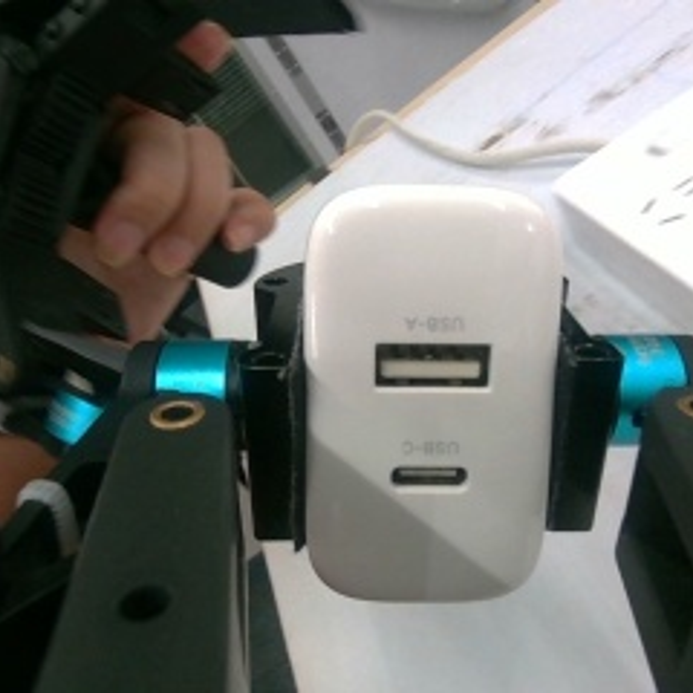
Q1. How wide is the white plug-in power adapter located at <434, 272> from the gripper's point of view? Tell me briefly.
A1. Looks like 3.3 centimetres.

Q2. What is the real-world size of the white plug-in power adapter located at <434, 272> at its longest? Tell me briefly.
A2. It's 5.9 centimetres long.

